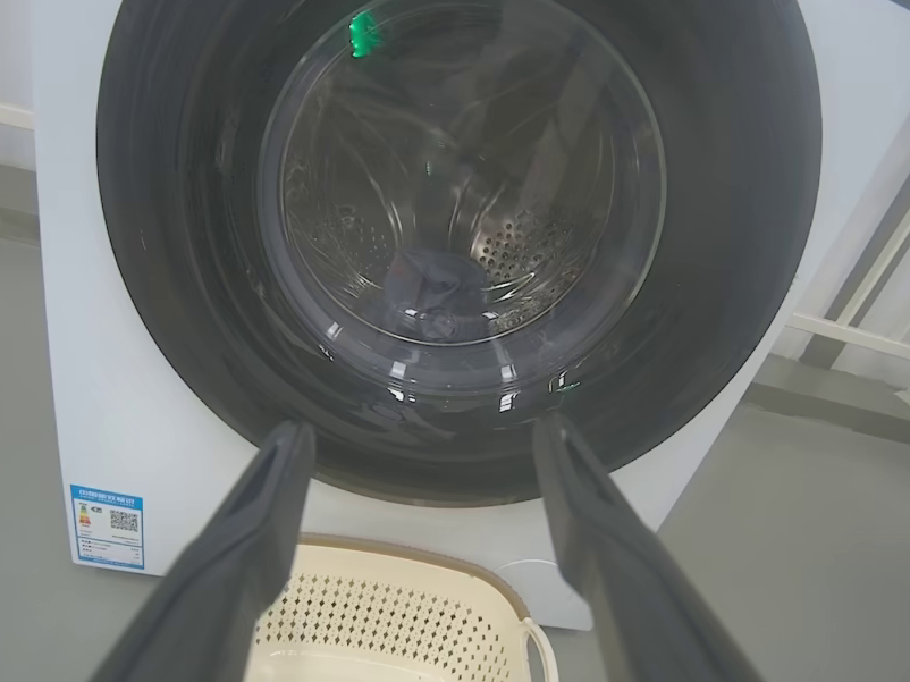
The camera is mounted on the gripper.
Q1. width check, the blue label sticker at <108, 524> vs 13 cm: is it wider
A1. No

